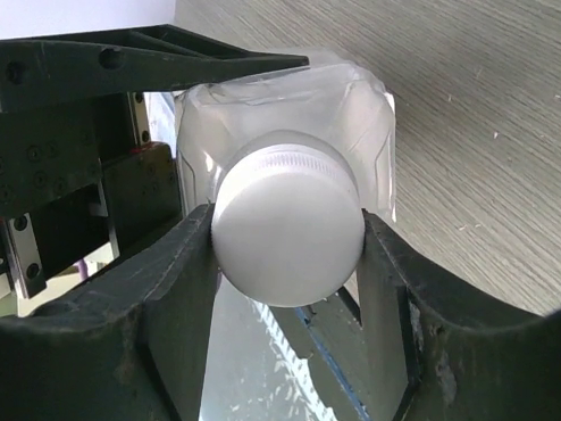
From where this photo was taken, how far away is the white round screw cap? About 5.1 in.
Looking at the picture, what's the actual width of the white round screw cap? The white round screw cap: about 1.6 in.
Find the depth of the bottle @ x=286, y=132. About 6.3 in.
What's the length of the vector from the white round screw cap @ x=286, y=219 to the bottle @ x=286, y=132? The distance is about 1.6 in.
